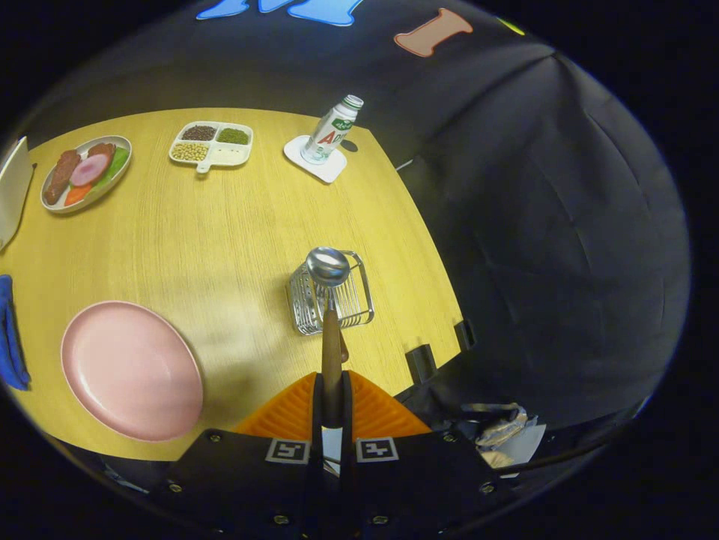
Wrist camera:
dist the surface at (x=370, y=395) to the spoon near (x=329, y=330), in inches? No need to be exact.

2 inches

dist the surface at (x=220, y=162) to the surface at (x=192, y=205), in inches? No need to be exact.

5 inches

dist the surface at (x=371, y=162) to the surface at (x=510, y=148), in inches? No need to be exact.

18 inches

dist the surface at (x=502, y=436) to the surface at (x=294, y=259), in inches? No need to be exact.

45 inches

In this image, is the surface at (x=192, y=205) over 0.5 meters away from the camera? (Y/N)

N

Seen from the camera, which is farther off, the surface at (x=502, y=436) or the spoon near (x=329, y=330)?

the surface at (x=502, y=436)

